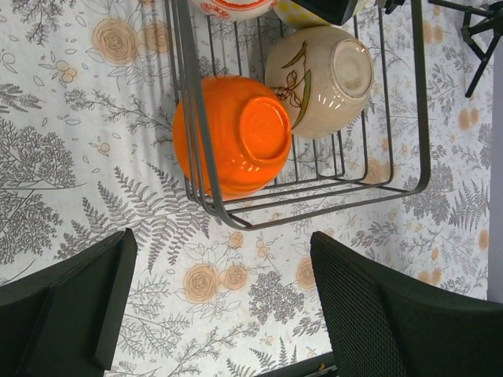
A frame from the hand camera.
Prompt: The orange bowl at (247, 118): how far in front of the fingers, along the direction the hand points? Roughly is fine.
Response: Around 14 cm.

Prompt: how far in front of the tool tip is the beige bowl at (320, 72), along the approach
Roughly is fine.
Response: Around 20 cm.

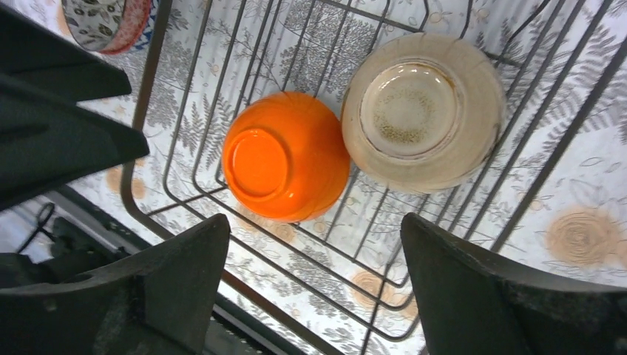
Prompt: The cream bowl at (423, 107): how far in front of the fingers, along the direction the hand points? Roughly is fine.
Response: Around 7 cm.

Prompt: how far in front of the tool tip is the orange bowl at (286, 160), along the approach
Roughly is fine.
Response: Around 8 cm.

